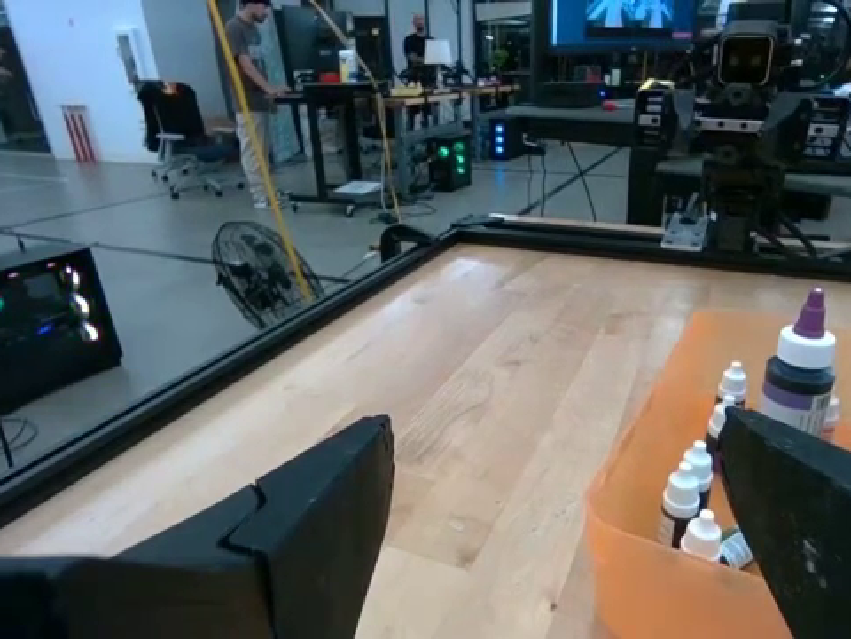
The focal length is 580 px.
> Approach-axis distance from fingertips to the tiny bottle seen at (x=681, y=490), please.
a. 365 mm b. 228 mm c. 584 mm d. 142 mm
d. 142 mm
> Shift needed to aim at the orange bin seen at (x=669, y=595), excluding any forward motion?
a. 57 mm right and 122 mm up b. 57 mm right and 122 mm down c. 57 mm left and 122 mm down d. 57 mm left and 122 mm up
b. 57 mm right and 122 mm down
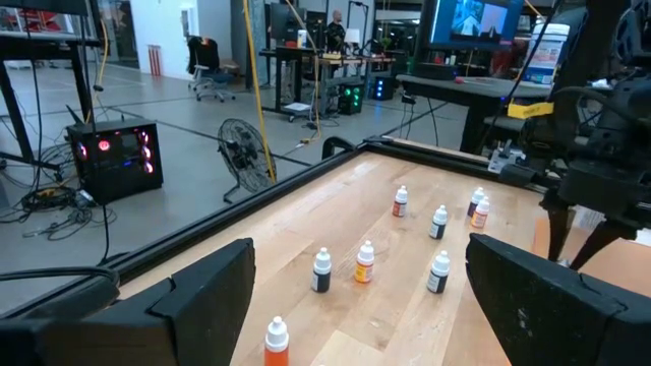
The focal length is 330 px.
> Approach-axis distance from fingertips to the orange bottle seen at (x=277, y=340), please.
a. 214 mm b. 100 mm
b. 100 mm
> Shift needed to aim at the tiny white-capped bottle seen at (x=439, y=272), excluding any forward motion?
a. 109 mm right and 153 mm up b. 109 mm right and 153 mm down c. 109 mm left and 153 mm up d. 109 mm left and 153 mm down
b. 109 mm right and 153 mm down
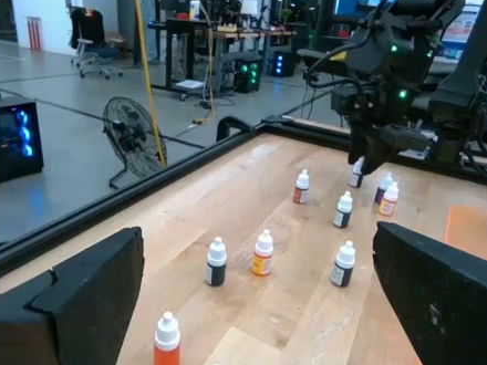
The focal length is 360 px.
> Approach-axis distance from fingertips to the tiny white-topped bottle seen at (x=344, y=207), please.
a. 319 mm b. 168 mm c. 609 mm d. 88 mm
a. 319 mm
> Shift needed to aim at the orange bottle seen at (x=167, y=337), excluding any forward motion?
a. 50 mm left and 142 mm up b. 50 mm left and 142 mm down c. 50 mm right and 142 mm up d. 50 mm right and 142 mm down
b. 50 mm left and 142 mm down
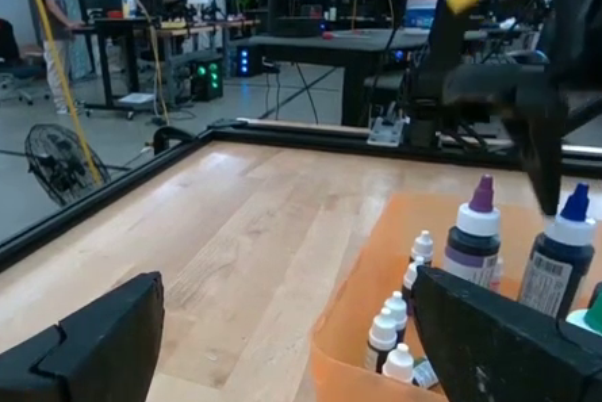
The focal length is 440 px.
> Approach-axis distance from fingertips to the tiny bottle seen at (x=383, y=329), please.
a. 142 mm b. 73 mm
a. 142 mm
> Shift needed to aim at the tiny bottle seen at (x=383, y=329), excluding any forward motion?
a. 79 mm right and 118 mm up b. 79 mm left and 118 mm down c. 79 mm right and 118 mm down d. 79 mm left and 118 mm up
c. 79 mm right and 118 mm down
